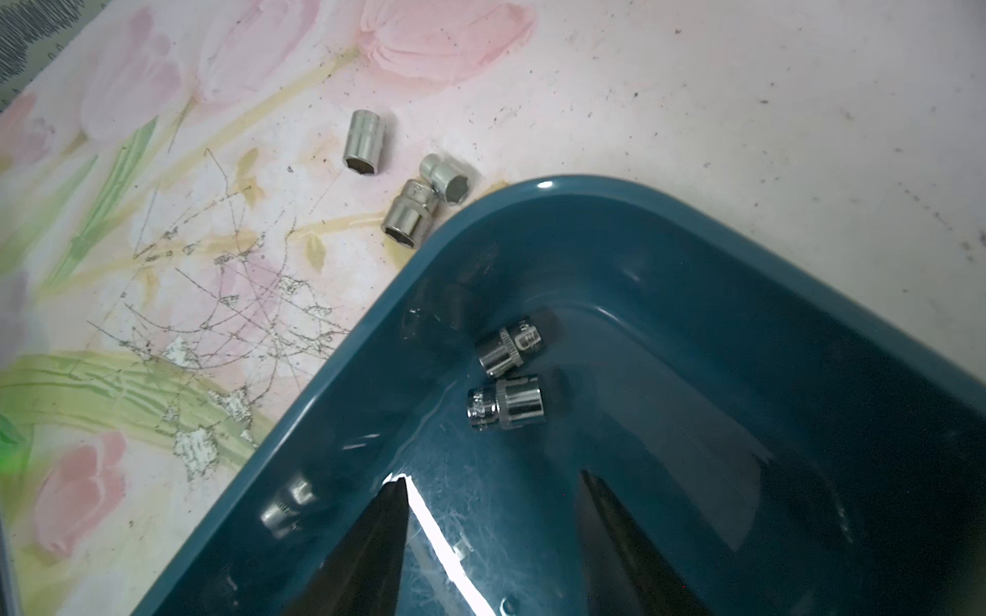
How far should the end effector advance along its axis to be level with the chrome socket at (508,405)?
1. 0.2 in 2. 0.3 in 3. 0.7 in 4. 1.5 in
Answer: 4
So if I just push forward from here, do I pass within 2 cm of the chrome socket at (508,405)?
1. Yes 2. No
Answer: 1
